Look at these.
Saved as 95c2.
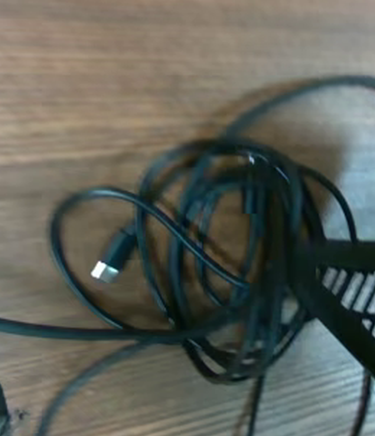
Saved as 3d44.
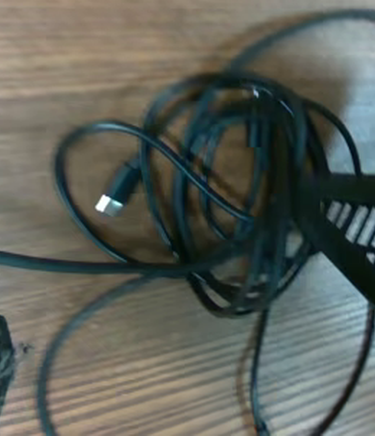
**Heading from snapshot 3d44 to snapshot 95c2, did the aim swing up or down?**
up

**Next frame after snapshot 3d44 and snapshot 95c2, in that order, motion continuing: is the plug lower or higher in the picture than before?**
lower

